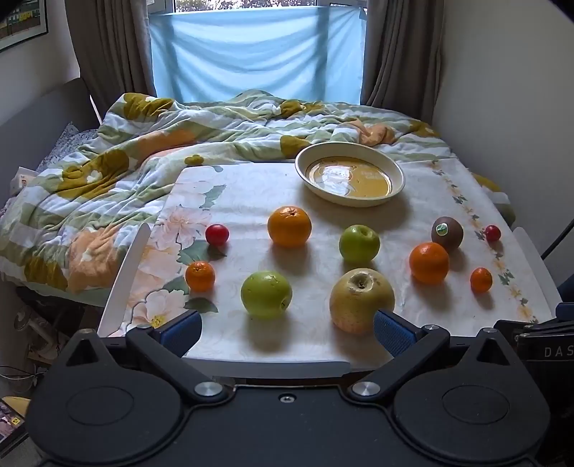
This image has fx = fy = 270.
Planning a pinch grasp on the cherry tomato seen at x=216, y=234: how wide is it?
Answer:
3.2 cm.
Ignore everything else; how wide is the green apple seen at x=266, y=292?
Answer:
5.1 cm.
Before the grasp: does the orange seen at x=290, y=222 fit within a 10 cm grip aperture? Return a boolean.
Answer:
True
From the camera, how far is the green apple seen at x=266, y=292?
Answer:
25.6 cm.
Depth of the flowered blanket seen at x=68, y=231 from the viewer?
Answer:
62.0 cm.
